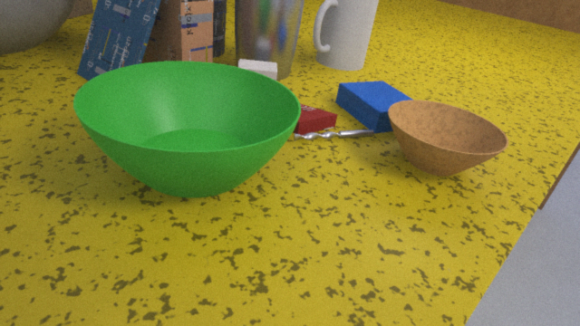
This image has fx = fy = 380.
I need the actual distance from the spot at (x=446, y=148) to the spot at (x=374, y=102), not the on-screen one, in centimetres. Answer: Approx. 12.3 centimetres.
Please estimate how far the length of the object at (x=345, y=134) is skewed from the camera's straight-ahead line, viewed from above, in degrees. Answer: Approx. 66°.
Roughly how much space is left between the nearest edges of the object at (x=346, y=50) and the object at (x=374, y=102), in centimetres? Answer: Approx. 10.7 centimetres.
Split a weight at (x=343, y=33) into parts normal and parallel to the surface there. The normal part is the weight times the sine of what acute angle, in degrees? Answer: Approx. 0°.
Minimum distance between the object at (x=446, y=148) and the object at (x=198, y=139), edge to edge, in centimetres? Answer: Approx. 9.1 centimetres.
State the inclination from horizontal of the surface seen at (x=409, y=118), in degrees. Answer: Approx. 56°.
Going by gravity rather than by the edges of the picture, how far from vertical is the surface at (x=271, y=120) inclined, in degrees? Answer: Approx. 30°.
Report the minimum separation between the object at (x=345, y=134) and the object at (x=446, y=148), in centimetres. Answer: Approx. 2.7 centimetres.
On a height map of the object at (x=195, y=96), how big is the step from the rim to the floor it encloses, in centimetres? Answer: Approx. 5.3 centimetres.
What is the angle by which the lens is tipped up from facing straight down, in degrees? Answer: Approx. 58°.
